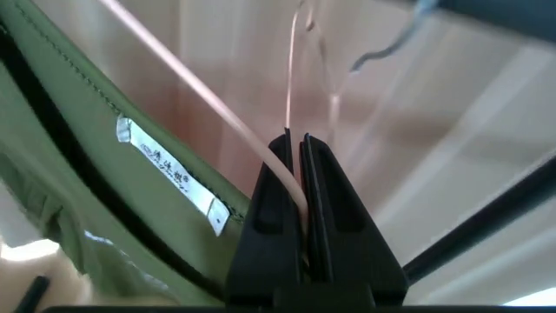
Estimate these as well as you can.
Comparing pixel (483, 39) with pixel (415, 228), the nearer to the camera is pixel (483, 39).
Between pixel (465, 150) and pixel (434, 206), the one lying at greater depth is pixel (434, 206).
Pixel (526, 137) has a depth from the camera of 0.561 metres.
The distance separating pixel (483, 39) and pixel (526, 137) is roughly 0.287 metres.
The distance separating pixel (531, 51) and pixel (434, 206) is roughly 0.430 metres.
